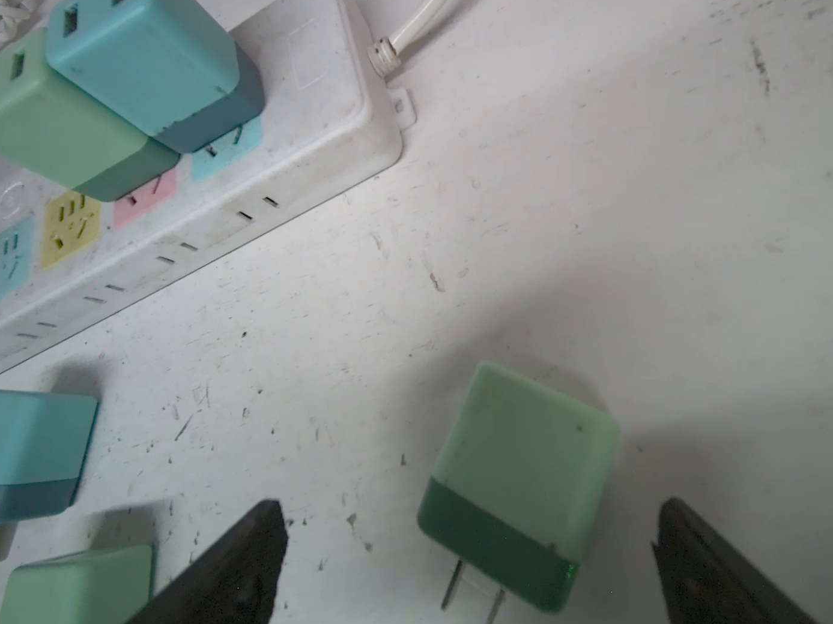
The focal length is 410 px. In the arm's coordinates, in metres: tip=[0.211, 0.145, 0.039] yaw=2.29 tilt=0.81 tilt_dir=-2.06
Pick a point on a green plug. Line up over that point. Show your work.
Green plug: at (519, 482)
Going straight down, the gripper lands at: (476, 512)
Error right in the picture ≈ 0.012 m
Error up in the picture ≈ 0.007 m
Picture right, in the arm's axes = (cos(yaw), sin(yaw)) = (cos(2.29), sin(2.29)) = (-0.659, 0.752)
Picture up, in the arm's axes = (-sin(yaw), cos(yaw)) = (-0.752, -0.659)
Move = error right · picture right + error up · picture up = 0.012 · (-0.659, 0.752) + 0.007 · (-0.752, -0.659) = (-0.013, 0.004) m
New position = tip + move = (0.211, 0.145) + (-0.013, 0.004) = (0.198, 0.149) m
Distance to move = √((-0.013)² + 0.004²) = 0.014 m
Lined up to begin with (within 0.02 m)? 0.014 < 0.02, so yes
